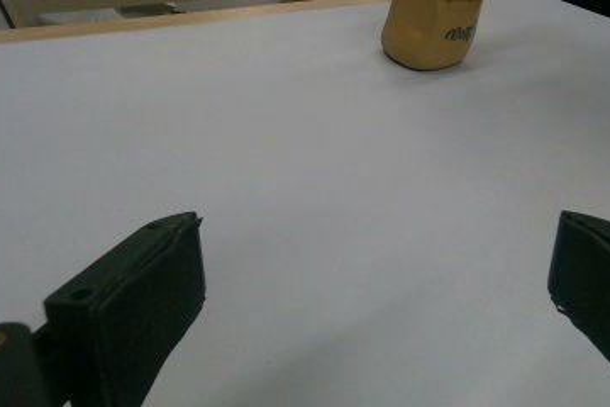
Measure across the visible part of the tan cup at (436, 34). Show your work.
Actual size ≈ 8.0 cm
Endpoints: (382, 34), (473, 34)
Apparent size = 473 − 382 = 91 px
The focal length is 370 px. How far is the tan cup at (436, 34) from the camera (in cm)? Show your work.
Distance = focal length × actual size / apparent size = 370 × 8.0 / 91 = 32.5 cm
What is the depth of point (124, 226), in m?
0.173
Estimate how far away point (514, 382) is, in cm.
13.8
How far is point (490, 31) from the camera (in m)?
0.431
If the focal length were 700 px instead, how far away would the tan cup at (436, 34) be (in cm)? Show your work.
Distance = focal length × actual size / apparent size = 700 × 8.0 / 91 = 61.5 cm
